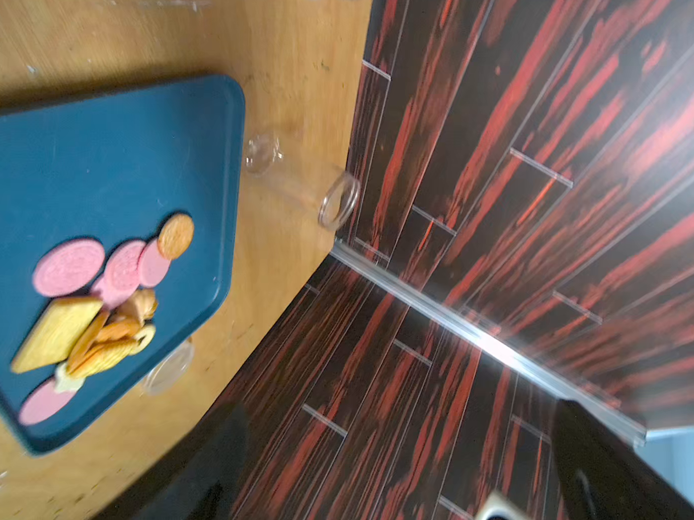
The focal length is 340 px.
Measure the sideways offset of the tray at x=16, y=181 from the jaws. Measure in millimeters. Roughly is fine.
Left 212 millimetres.
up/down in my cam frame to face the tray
Up.
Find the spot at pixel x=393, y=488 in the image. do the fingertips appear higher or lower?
Higher.
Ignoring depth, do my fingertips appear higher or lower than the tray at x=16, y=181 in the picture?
Lower.
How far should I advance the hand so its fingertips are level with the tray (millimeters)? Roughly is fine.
Approx. 118 millimetres.
